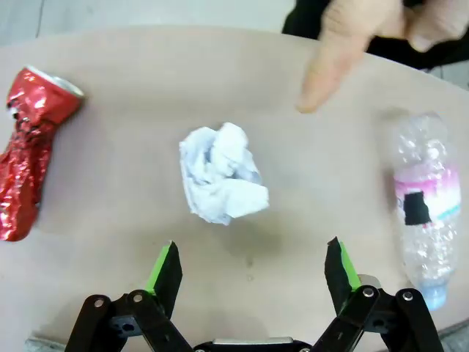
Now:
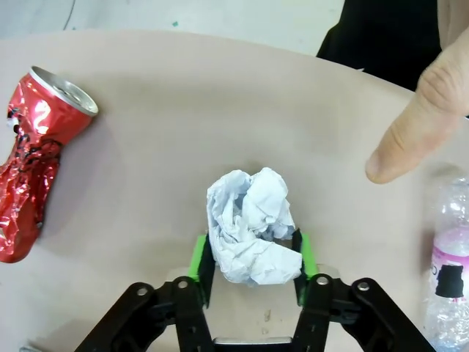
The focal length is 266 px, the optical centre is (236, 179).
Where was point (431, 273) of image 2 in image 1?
[398, 207]
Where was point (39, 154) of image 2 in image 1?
[38, 132]
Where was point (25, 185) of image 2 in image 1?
[25, 162]
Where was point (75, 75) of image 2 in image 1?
[60, 71]
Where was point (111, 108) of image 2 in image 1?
[94, 94]
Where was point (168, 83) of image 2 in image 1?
[141, 67]
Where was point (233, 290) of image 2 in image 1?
[213, 238]
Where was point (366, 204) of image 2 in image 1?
[321, 148]
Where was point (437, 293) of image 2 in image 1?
[406, 224]
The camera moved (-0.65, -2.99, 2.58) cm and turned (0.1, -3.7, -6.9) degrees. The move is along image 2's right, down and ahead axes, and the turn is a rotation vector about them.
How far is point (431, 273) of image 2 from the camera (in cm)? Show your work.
Match in image 1: (398, 207)
Lens distortion: too large to triangulate
Depth by eye ≈ 15.0 cm
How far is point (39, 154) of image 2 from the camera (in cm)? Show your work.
Match in image 1: (38, 132)
Lens distortion: too large to triangulate
Depth by eye ≈ 11.3 cm
